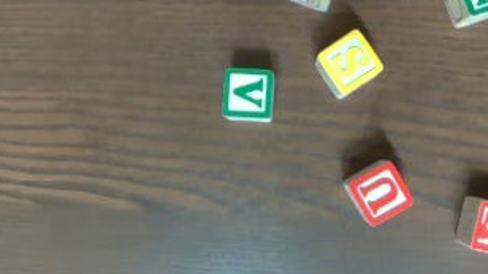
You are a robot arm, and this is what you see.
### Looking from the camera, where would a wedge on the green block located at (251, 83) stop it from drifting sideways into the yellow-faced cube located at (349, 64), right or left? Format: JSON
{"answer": "right"}

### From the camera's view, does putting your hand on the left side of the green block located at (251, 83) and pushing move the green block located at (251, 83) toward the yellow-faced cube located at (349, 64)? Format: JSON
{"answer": "yes"}

